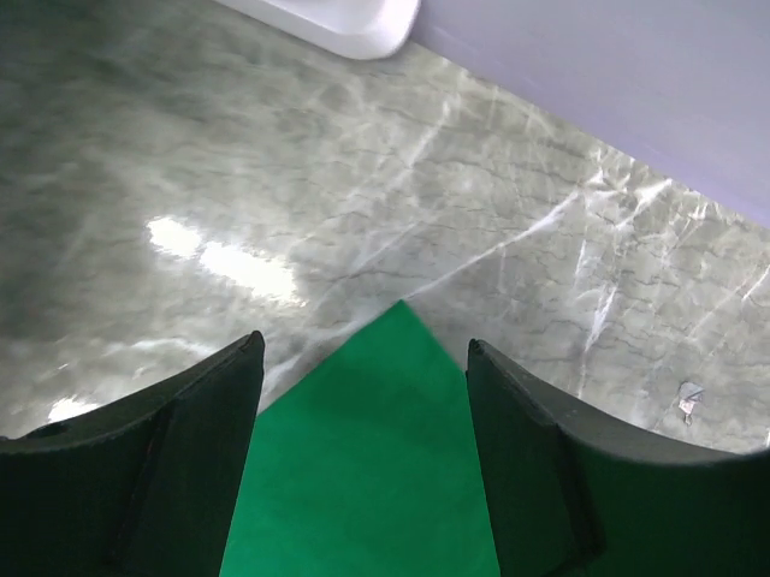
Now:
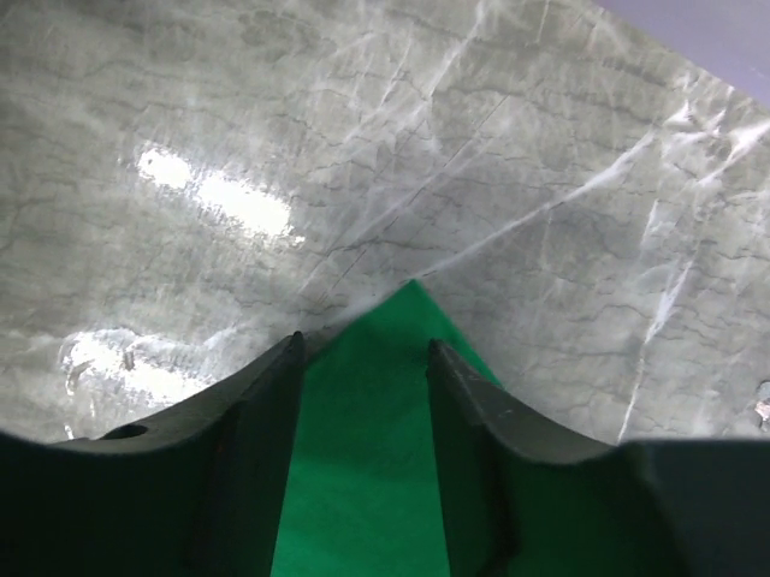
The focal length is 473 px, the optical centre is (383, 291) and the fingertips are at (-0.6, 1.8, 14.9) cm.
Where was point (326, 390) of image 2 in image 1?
[333, 387]
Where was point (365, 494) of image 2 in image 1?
[362, 477]
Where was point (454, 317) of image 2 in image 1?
[433, 330]
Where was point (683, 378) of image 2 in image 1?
[618, 379]
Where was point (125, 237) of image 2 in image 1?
[184, 267]
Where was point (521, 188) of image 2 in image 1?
[481, 231]
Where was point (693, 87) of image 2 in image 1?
[604, 158]
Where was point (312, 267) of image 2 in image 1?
[324, 291]
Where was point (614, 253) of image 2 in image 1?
[555, 280]
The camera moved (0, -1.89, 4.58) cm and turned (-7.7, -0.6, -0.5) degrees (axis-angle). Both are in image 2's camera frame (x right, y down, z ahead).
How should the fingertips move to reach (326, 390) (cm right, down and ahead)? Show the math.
Match in image 1: (333, 387)
Lens distortion: small
With the camera's turn undone = (333, 387) rotated by (7.7, 0.6, 0.5) degrees = (338, 322)
Shift in y = 322 - 390 = -68 px
Pixels from centre = 322 - 291 = 31 px
Depth = (focal length × move down - pixels from centre × move ahead) / shift = (473 × (-1.89) - 31 × 4.58) / (-68) = (-893.97 - 141.98) / (-68) = -1035.95 / (-68) = 15.2 cm
Right of the camera = (x - centre x) × depth / focal length = (326 - 383) × 15.2 / 473 = -1.8 cm
Down from the camera = (y - centre y) × depth / focal length = (390 - 291) × 15.2 / 473 = 3.2 cm
From the fingertips = (right, down, depth) - fingertips = (-1.8, 3.2, 15.2) - (-0.6, 1.8, 14.9) = (-1.2, 1.4, 0.3) cm
Between the fingers? maybe
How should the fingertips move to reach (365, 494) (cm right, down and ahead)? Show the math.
Match in image 1: (362, 477)
Lens distortion: small
With the camera's turn undone = (362, 477) rotated by (7.7, 0.6, 0.5) degrees = (366, 407)
Shift in y = 407 - 494 = -87 px
Pixels from centre = 407 - 291 = 116 px
Depth = (focal length × move down - pixels from centre × move ahead) / shift = (473 × (-1.89) - 116 × 4.58) / (-87) = (-893.97 - 531.28) / (-87) = -1425.25 / (-87) = 16.4 cm
Right of the camera = (x - centre x) × depth / focal length = (365 - 383) × 16.4 / 473 = -0.6 cm
Down from the camera = (y - centre y) × depth / focal length = (494 - 291) × 16.4 / 473 = 7.0 cm
From the fingertips = (right, down, depth) - fingertips = (-0.6, 7.0, 16.4) - (-0.6, 1.8, 14.9) = (0.0, 5.2, 1.5) cm
Between the fingers? no
